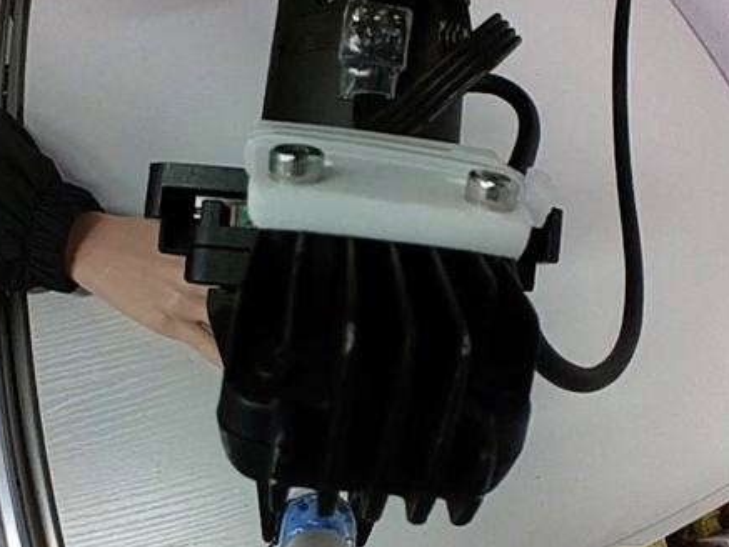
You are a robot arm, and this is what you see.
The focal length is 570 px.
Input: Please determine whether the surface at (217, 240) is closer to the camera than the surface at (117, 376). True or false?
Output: true
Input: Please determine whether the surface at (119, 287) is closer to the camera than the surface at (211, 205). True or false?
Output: false
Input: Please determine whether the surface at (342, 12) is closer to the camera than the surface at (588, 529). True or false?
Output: true
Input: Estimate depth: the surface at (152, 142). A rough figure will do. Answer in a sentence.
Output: The surface at (152, 142) appears at a camera distance of 0.41 metres.
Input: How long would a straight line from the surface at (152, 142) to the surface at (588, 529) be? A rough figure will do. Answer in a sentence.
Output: The actual distance between the surface at (152, 142) and the surface at (588, 529) is close to 0.42 metres.
